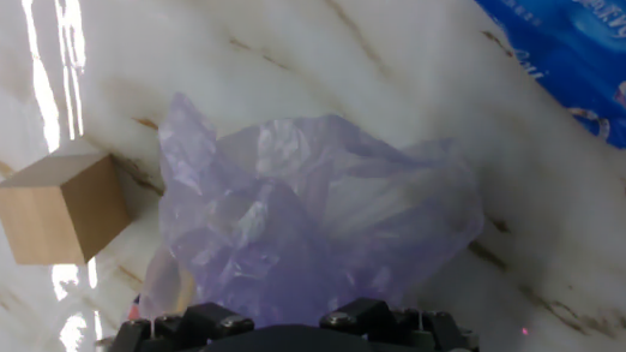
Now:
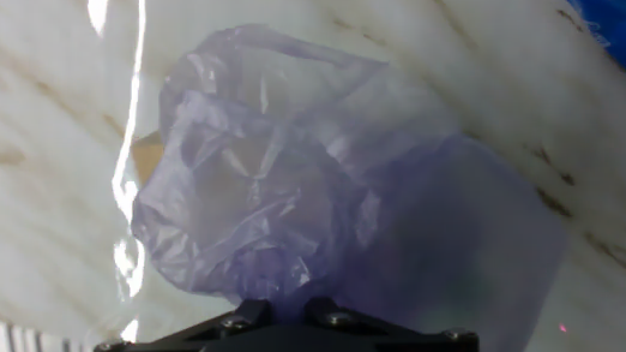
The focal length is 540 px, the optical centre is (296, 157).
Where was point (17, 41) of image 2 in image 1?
out of view
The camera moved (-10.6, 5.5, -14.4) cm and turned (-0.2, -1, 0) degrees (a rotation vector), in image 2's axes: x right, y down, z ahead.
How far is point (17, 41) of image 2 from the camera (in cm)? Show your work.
In image 1: out of view, so can't triangulate
Depth by eye ≈ 52.3 cm
